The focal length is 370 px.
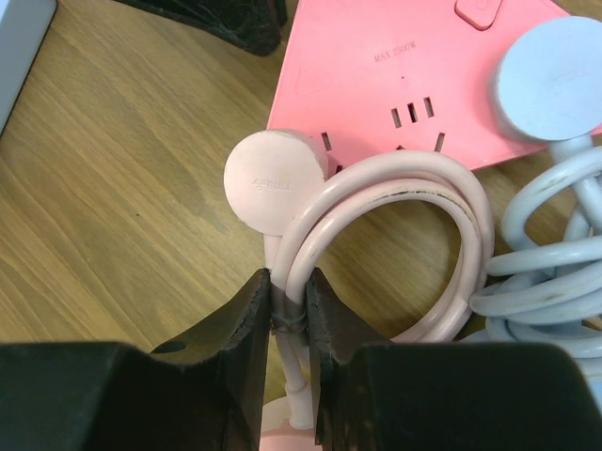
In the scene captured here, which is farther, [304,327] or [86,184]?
[86,184]

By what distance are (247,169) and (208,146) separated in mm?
90

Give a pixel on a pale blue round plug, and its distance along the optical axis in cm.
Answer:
(546, 89), 11.2 cm

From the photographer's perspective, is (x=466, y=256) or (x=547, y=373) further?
(x=466, y=256)

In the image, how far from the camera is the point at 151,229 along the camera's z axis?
0.717ft

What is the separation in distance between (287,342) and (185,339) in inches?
2.51

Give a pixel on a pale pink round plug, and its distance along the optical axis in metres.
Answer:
(275,188), 0.126 metres

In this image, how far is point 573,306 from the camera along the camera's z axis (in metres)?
0.117

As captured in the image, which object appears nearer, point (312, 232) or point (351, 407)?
point (351, 407)

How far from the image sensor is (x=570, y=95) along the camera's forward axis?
0.110 meters

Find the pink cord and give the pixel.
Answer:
[395,179]

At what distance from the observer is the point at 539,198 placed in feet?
0.399

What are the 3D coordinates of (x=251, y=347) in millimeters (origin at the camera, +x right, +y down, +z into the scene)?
(-12, 29, 90)

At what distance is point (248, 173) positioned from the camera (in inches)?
5.00

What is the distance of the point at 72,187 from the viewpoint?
23.3 cm

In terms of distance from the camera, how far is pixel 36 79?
0.773 feet

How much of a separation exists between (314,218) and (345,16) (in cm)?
8.2

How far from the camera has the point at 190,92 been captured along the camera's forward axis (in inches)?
8.18

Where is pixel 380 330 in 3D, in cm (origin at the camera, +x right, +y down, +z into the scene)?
(3.9, 5.1, 18.7)

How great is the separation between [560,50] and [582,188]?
43 millimetres
